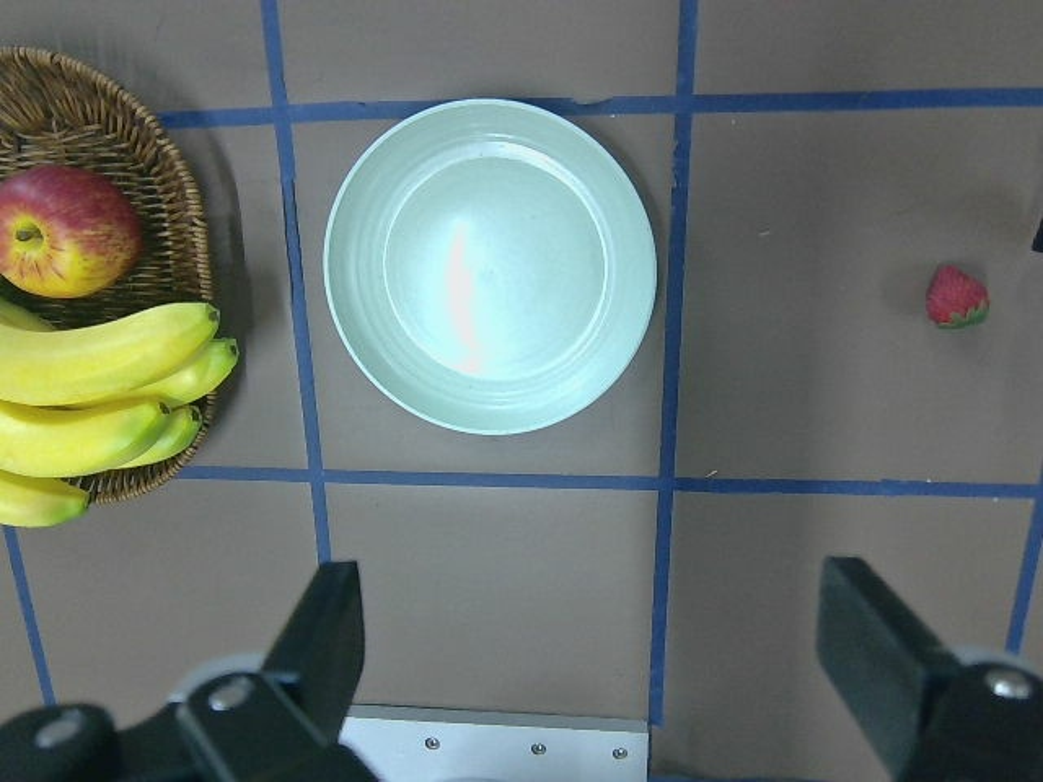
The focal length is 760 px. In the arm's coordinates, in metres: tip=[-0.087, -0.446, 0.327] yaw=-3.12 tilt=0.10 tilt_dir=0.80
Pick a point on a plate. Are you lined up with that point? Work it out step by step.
Plate: pixel (491, 248)
Where the gripper would land: (602, 308)
Offset right in the image ≈ -0.067 m
Offset up in the image ≈ 0.036 m
Image right, in the arm's axes = (cos(yaw), sin(yaw)) = (cos(-3.12), sin(-3.12)) = (-1.000, -0.022)
Image up, in the arm's axes = (-sin(yaw), cos(yaw)) = (0.022, -1.000)
Move = offset right × image right + offset up × image up = -0.067 × (-1.000, -0.022) + 0.036 × (0.022, -1.000) = (0.068, -0.035) m
New position = tip + move = (-0.087, -0.446) + (0.068, -0.035) = (-0.019, -0.481) m
Distance to move = √(0.068² + (-0.035)²) = 0.076 m
Lined up (within 0.02 m)? 0.076 ≥ 0.02, so no
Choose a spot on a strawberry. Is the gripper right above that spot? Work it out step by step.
Strawberry: pixel (957, 300)
Where the gripper would land: (602, 308)
Offset right in the image ≈ 0.200 m
Offset up in the image ≈ 0.006 m
Image right, in the arm's axes = (cos(yaw), sin(yaw)) = (cos(-3.12), sin(-3.12)) = (-1.000, -0.022)
Image up, in the arm's axes = (-sin(yaw), cos(yaw)) = (0.022, -1.000)
Move = offset right × image right + offset up × image up = 0.200 × (-1.000, -0.022) + 0.006 × (0.022, -1.000) = (-0.200, -0.010) m
New position = tip + move = (-0.087, -0.446) + (-0.200, -0.010) = (-0.287, -0.456) m
Distance to move = √((-0.200)² + (-0.010)²) = 0.200 m
Lined up (within 0.02 m)? 0.200 ≥ 0.02, so no
